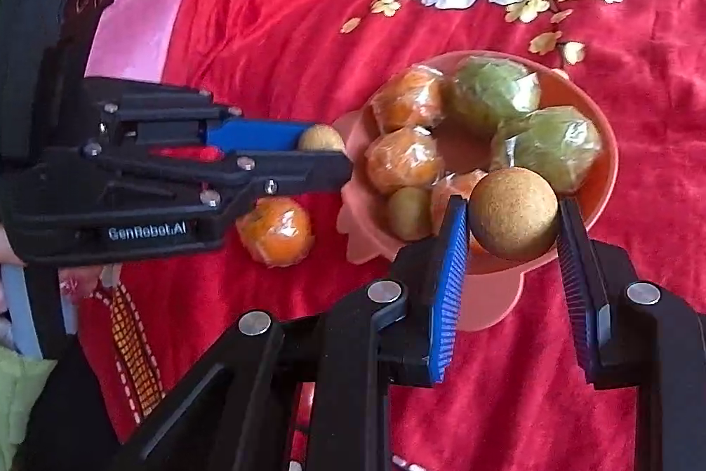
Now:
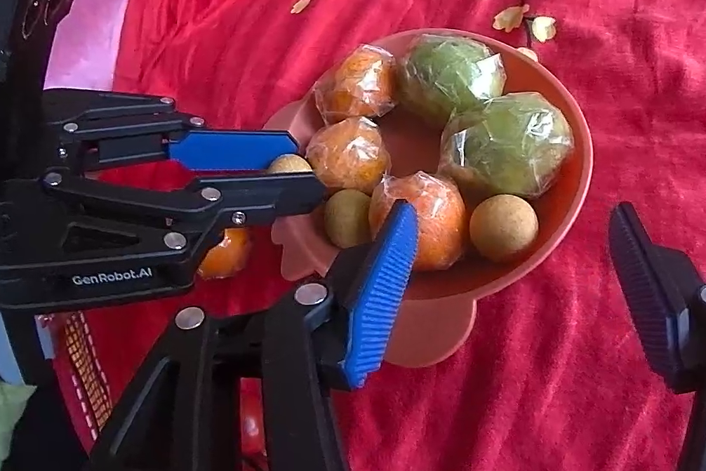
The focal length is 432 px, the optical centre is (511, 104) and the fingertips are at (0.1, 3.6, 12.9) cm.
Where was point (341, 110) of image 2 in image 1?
[399, 121]
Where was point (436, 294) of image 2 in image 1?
[488, 270]
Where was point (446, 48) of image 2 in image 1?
[491, 68]
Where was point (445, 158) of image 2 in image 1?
[496, 160]
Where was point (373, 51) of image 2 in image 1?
[426, 70]
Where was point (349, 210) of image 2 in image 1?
[411, 205]
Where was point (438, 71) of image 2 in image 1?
[485, 88]
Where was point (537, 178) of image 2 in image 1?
[573, 176]
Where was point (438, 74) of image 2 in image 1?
[485, 90]
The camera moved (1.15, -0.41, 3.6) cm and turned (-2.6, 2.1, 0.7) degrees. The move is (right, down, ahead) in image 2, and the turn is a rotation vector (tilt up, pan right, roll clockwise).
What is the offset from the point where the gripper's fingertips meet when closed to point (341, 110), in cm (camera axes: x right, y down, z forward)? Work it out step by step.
In image 1: (399, 121)
Lens distortion: too large to triangulate
Estimated depth ≈ 19.4 cm
Right of the camera ≈ -8.1 cm
Down from the camera ≈ 0.3 cm
From the fingertips = (right, down, depth) - fingertips = (-8.1, 0.3, 19.4) - (0.1, 3.6, 12.9) = (-8.2, -3.3, 6.5) cm
Would the fingertips close on that exact spot? no
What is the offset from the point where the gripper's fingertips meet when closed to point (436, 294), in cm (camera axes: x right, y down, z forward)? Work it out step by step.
In image 1: (488, 270)
Lens distortion: too large to triangulate
Estimated depth ≈ 13.8 cm
Right of the camera ≈ -2.6 cm
Down from the camera ≈ 6.6 cm
From the fingertips = (right, down, depth) - fingertips = (-2.6, 6.6, 13.8) - (0.1, 3.6, 12.9) = (-2.7, 3.0, 0.9) cm
Would the fingertips close on that exact spot? no
